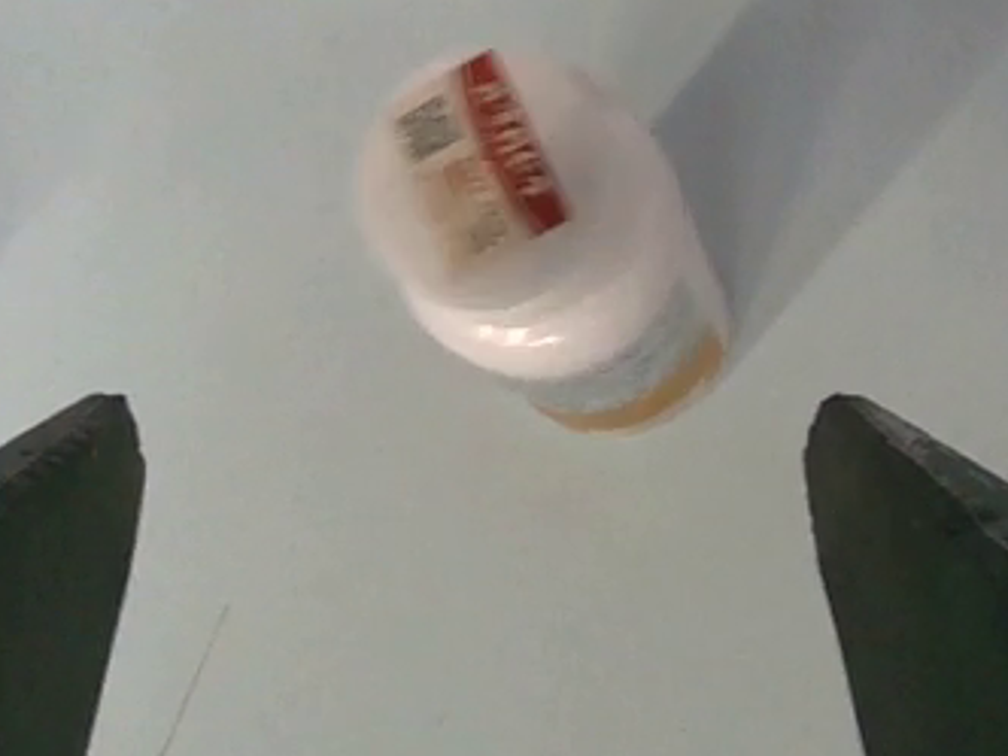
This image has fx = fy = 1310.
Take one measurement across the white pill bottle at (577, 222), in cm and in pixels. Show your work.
Physical span ≈ 4.8 cm
Edges: (421, 321), (668, 166)
Apparent span = √((668 - 421)² + (321 - 166)²) = 292 px
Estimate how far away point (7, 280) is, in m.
0.343
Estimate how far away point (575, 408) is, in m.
0.252
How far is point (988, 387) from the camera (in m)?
0.267
